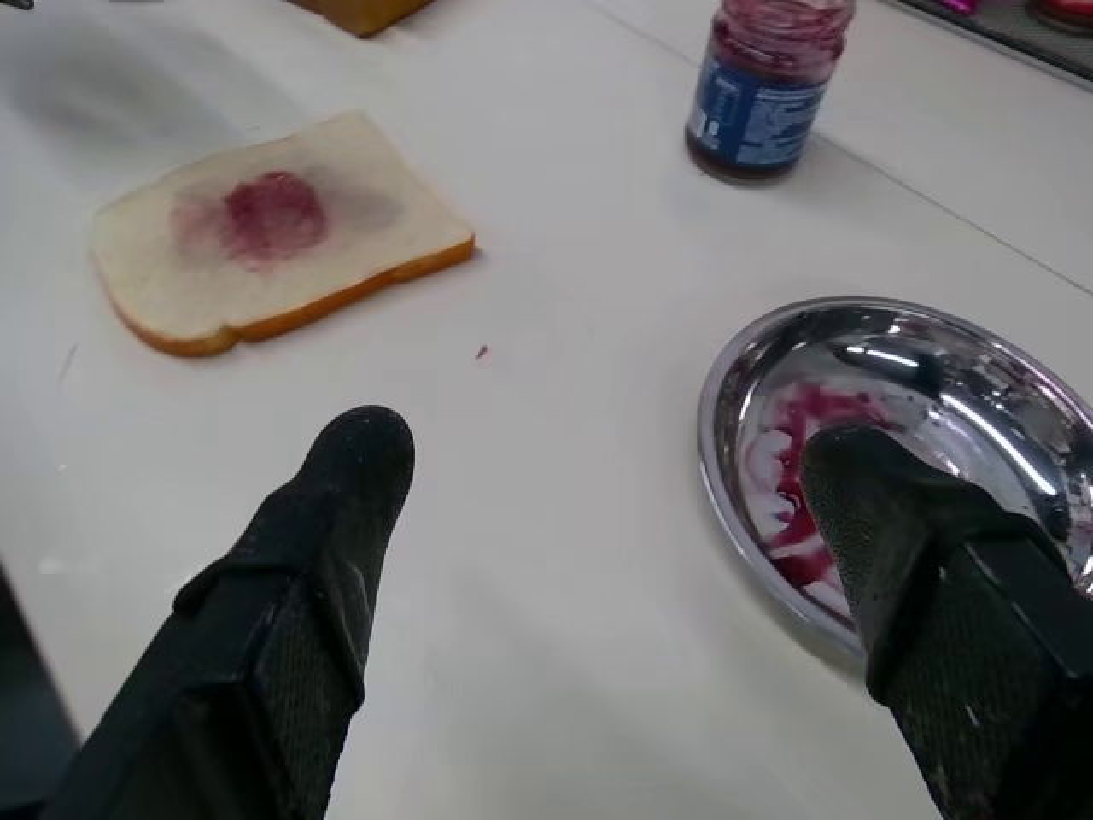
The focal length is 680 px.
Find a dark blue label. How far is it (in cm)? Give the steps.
Pixel: (748, 120)
Edge pixels: (695, 101), (808, 131)
Apparent span = √((808 − 695)² + (131 − 101)²) = 117 px
Physical span ≈ 5.2 cm
Depth = focal length × physical span ÷ apparent span = 680 × 5.2 ÷ 117 = 30.2 cm
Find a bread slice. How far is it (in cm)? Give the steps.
Pixel: (260, 238)
Edge pixels: (111, 299), (414, 177)
Apparent span = √((414 − 111)² + (299 − 177)²) = 327 px
Physical span ≈ 13.0 cm
Depth = focal length × physical span ÷ apparent span = 680 × 13.0 ÷ 327 = 27.0 cm
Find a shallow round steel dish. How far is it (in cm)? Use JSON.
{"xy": [977, 409], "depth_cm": 23.8}
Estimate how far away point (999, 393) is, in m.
0.236
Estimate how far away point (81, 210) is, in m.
0.291
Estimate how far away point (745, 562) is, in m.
0.213
